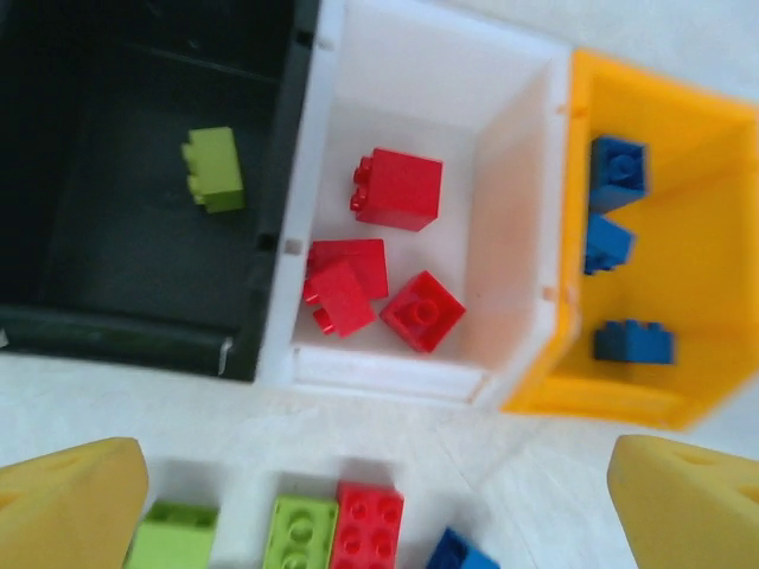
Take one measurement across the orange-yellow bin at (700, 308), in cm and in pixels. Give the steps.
Physical size ≈ 18.0 cm
Edges: (623, 422), (691, 87)
Apparent size = √((691 - 623)² + (422 - 87)²) = 342 px
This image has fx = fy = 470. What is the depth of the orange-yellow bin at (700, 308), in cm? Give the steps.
Distance from the camera = focal length · physical size / apparent size = 470 · 18.0 / 342 = 24.7 cm
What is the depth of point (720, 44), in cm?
35.8
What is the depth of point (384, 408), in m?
0.258
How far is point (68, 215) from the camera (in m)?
0.232
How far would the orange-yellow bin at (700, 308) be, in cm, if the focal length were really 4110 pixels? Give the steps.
Distance from the camera = focal length · physical size / apparent size = 4110 · 18.0 / 342 = 216.3 cm
